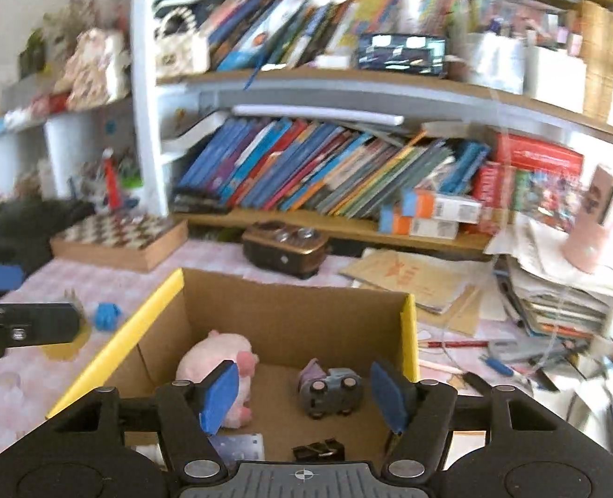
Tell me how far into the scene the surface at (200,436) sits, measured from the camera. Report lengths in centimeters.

about 6.3 centimeters

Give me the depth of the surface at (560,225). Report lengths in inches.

about 21.3 inches

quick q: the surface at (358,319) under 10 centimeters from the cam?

no

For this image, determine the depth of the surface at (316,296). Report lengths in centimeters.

about 33.0 centimeters

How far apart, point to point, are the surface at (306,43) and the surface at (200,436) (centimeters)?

about 67.2 centimeters

